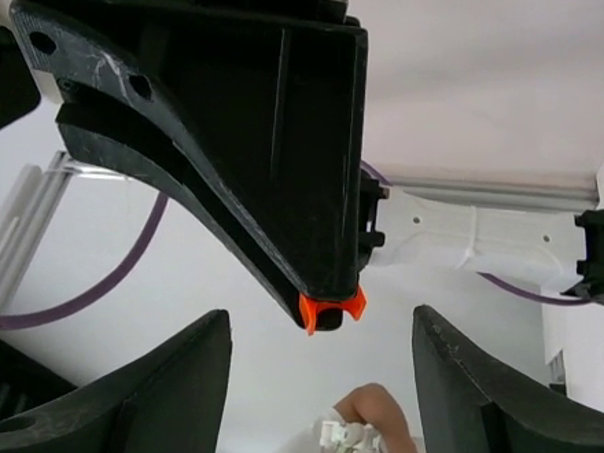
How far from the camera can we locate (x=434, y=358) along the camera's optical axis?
0.360 feet

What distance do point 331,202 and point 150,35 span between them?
0.073 metres

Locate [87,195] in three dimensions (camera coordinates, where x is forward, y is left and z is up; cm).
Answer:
(106.0, 40.6, 5.8)

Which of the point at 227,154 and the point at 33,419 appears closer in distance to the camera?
the point at 33,419

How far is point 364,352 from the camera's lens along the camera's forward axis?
136.0 centimetres

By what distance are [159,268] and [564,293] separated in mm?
887

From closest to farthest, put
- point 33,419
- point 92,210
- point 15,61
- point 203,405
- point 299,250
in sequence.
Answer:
point 33,419 → point 203,405 → point 299,250 → point 15,61 → point 92,210

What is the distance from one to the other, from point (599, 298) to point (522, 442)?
50.0 centimetres

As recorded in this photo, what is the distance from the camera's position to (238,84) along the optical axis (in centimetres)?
16.9

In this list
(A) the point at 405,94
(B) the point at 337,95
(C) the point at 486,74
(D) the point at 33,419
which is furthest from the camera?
(A) the point at 405,94

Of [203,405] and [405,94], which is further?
[405,94]

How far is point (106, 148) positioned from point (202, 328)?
10.0 cm

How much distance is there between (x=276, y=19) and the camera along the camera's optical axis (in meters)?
0.164

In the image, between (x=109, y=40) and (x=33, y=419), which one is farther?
(x=109, y=40)

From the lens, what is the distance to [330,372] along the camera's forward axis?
1509 mm

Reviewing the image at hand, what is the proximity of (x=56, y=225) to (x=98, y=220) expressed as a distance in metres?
0.109

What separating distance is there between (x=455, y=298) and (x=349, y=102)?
0.989 meters

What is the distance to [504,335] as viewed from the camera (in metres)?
1.170

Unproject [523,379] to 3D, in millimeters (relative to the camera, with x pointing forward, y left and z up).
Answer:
(90, -38, -26)

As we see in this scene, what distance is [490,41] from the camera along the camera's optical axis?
2.195 ft

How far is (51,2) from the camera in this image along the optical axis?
0.533 feet

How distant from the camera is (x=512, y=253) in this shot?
0.476 metres

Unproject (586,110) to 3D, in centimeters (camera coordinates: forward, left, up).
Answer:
(73.3, -39.8, 16.2)
